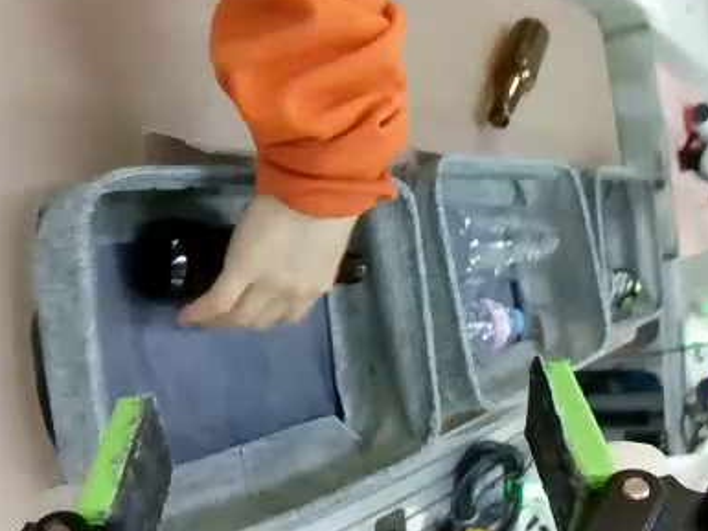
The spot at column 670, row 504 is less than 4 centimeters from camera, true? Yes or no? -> No
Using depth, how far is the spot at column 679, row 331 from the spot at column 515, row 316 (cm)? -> 146.1
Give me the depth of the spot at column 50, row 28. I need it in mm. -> 380
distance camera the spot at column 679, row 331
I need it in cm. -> 190.1
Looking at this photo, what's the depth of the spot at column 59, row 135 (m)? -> 0.386
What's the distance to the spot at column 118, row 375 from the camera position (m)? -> 0.403
